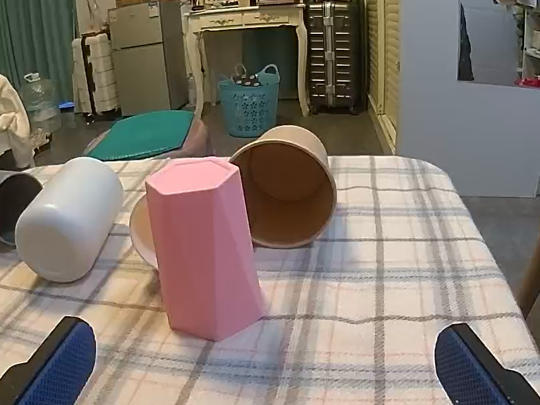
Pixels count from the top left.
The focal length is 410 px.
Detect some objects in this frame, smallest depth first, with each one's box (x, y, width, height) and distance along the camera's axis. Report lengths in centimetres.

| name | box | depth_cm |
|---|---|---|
| pink geometric vase | [146, 157, 118, 184] | 22.3 |
| white cylindrical container | [15, 156, 108, 126] | 26.8 |
| brown paper cup | [129, 194, 30, 75] | 28.4 |
| brown paper cup | [231, 125, 105, 124] | 38.1 |
| green stool | [84, 110, 127, 51] | 77.6 |
| blue plastic basket | [218, 64, 61, 73] | 210.8 |
| black suitcase | [307, 1, 56, 113] | 238.4 |
| gray mini fridge | [108, 1, 80, 115] | 257.9 |

